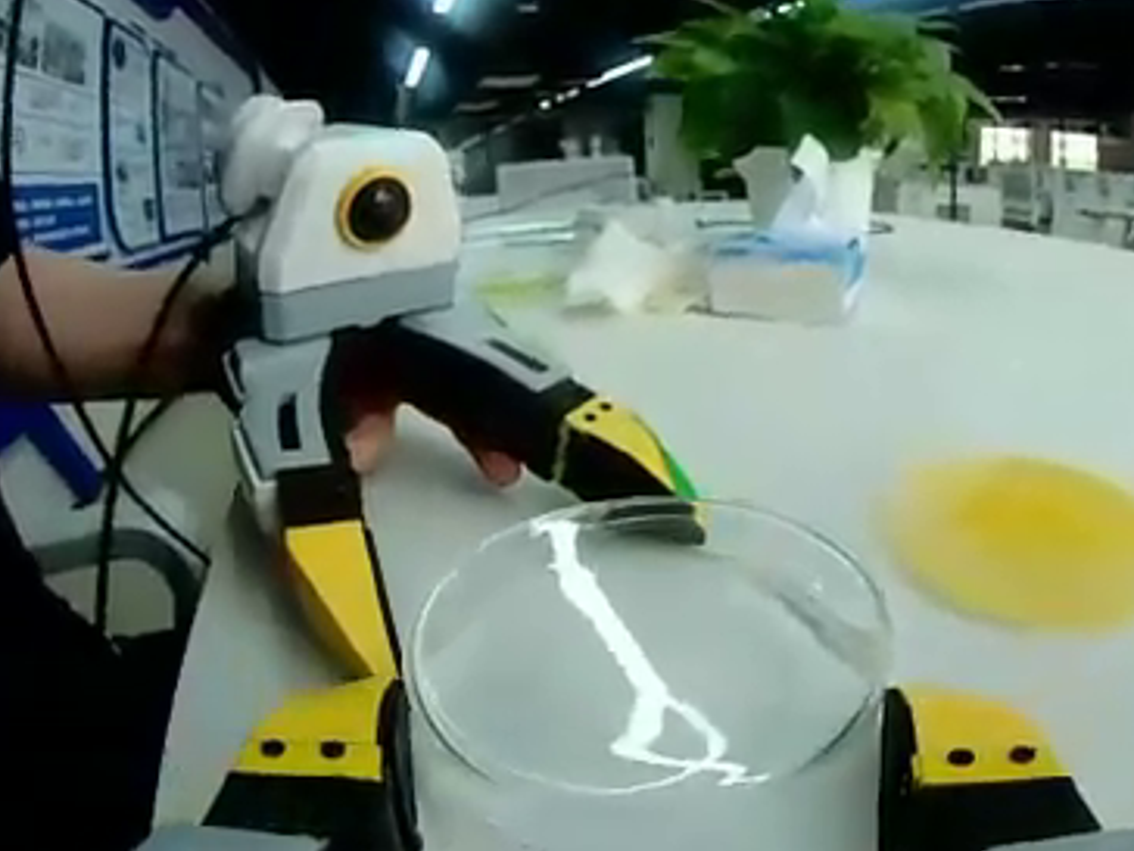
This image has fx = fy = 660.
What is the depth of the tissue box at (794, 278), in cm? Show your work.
Physical size ~ 10.8 cm
Endpoints: (708, 276), (860, 281)
Size in pixels = sqrt((860 - 708)**2 + (281 - 276)**2) = 152 px
Distance = focal length * physical size / size in pixels = 660 * 10.8 / 152 = 46.9 cm
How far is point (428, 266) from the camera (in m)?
0.216
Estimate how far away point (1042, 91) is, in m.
4.272
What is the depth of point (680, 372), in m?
0.362
